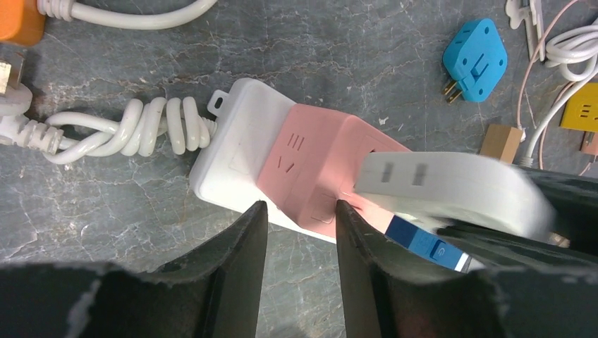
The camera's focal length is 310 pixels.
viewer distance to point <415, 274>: 2.6 in
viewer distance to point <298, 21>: 8.1 in
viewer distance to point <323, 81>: 8.9 in
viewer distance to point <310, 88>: 8.8 in
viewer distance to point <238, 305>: 3.2 in
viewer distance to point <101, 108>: 6.7 in
